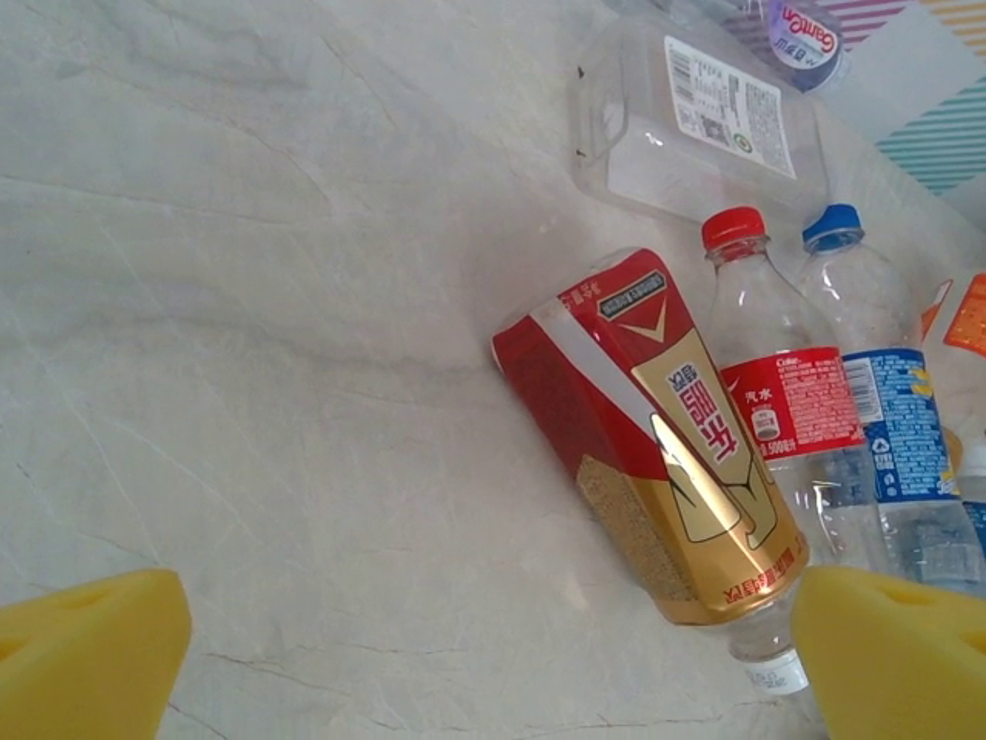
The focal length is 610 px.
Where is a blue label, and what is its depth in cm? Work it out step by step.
Position in the image: (888, 378)
Edge pixels: (881, 350), (919, 500)
Span in the image = √((919 − 881)² + (500 − 350)²) = 155 px
Actual span ≈ 7.5 cm
Distance = focal length × actual span / span in the image = 610 × 7.5 / 155 = 29.5 cm
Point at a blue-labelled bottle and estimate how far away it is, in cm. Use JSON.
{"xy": [851, 281], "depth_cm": 33.9}
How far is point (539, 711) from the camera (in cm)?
22.8
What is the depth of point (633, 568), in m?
0.245
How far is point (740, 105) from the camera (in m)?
0.316
